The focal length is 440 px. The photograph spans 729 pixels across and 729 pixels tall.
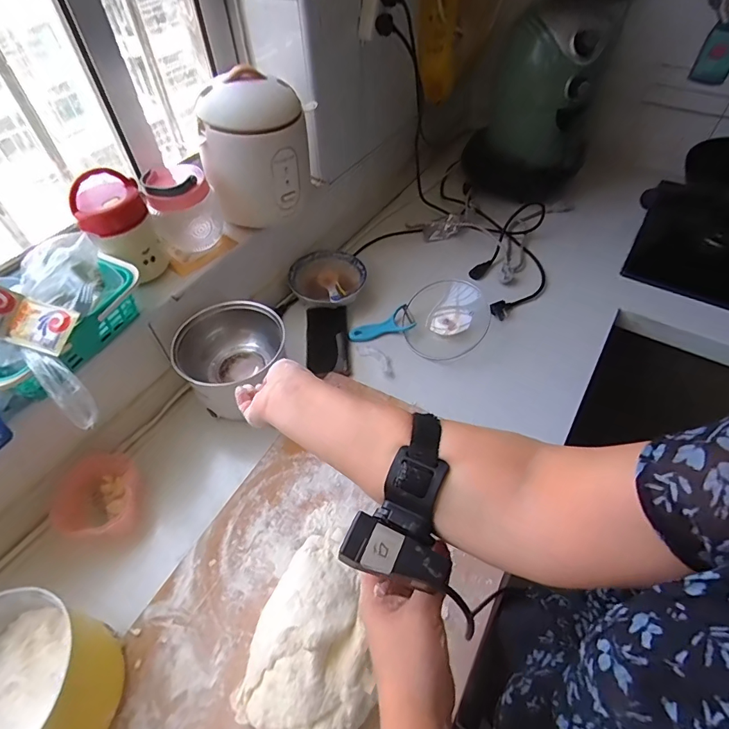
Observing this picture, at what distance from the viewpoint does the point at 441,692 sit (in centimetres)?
28.1

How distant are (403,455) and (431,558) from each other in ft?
0.22

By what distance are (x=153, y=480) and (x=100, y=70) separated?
2.295 ft

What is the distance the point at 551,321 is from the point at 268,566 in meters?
0.69

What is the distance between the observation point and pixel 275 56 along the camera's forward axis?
2.424ft

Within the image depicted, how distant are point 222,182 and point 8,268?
320 mm

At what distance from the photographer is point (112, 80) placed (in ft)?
1.98

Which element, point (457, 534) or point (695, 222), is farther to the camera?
point (695, 222)

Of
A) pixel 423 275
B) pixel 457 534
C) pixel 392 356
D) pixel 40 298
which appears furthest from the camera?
pixel 423 275

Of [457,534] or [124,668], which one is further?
[124,668]

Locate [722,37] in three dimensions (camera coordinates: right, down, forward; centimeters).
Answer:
(88.0, -80.4, 107.8)

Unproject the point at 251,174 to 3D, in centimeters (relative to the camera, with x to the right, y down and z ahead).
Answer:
(-17.8, -30.0, 69.2)

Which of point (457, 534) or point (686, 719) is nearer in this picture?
point (686, 719)

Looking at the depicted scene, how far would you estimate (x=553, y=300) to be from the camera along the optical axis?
89.6 cm

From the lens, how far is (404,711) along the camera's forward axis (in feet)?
0.89

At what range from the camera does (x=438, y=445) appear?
301 millimetres

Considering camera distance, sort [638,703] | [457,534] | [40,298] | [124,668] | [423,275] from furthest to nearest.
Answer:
[423,275], [40,298], [124,668], [457,534], [638,703]

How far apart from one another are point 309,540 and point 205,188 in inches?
21.08

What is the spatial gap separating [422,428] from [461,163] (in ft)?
3.46

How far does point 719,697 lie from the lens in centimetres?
16.1

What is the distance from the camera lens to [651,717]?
0.20m

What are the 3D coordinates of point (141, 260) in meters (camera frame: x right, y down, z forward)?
(-0.331, -0.155, 0.651)

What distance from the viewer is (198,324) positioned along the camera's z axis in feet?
2.24
